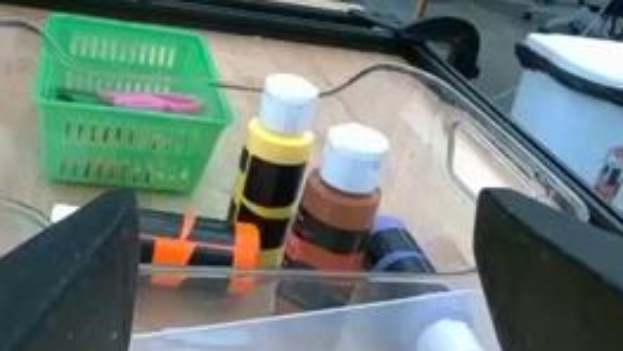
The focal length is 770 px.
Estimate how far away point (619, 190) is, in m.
2.16
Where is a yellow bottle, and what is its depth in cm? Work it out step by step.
Pixel: (278, 150)
Opposite edges: (255, 227), (297, 76)
Size in the image = √((297 − 255)² + (227 − 76)²) = 157 px
Actual size ≈ 7.8 cm
Depth = focal length × actual size ÷ size in the image = 770 × 7.8 ÷ 157 = 38.3 cm
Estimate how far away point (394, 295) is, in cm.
36.8
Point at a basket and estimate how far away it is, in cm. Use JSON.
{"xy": [114, 145], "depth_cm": 43.7}
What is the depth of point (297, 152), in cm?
37.7
